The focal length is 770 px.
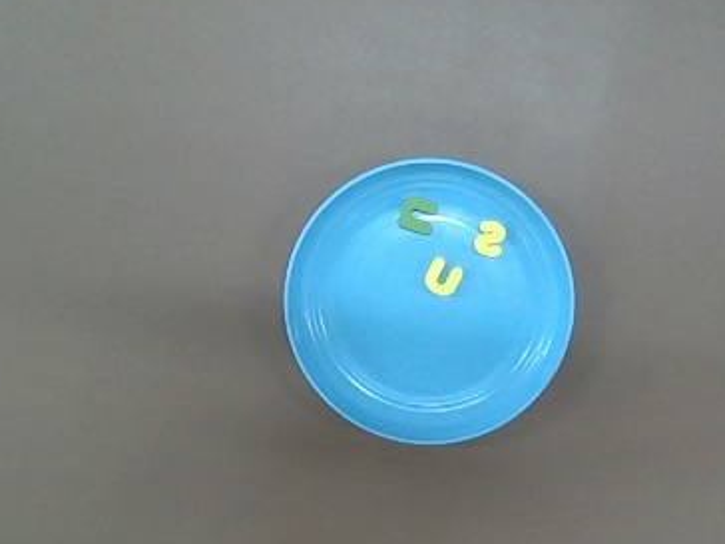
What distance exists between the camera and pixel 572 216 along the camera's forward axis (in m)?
0.533

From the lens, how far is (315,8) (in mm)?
531

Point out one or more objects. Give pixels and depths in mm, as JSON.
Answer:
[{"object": "blue plate", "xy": [373, 355], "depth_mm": 550}]

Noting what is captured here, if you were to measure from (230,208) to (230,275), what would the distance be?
0.158 feet

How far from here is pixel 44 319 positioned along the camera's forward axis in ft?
1.887

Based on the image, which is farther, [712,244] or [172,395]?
[172,395]

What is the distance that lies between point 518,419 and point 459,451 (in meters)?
0.050

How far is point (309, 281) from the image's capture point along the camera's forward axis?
21.25 inches

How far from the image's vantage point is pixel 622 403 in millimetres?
546

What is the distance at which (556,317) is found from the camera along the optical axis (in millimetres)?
524

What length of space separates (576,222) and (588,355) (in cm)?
9.7

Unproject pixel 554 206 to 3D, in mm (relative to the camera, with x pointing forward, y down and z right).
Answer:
(533, -46, 135)

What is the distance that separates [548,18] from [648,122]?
9.8 centimetres

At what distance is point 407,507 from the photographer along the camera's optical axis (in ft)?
1.870

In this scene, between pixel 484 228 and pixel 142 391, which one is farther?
pixel 142 391

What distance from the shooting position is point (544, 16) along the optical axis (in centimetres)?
51.8

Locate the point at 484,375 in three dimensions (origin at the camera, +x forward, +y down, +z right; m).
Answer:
(0.543, 0.074, 0.087)
